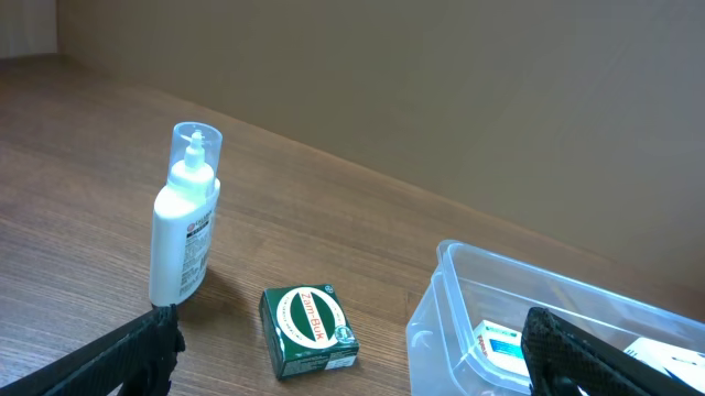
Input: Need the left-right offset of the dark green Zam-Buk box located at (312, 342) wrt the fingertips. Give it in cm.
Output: 2.9 left
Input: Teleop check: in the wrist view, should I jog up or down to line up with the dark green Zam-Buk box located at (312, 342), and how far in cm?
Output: 13.6 down
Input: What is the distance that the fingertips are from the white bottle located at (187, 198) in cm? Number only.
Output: 17.5
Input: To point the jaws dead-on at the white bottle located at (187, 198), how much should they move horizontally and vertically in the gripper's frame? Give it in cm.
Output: 10.6 left; 2.9 down
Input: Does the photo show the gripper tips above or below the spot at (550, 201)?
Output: below
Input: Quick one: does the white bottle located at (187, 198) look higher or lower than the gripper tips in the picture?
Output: higher
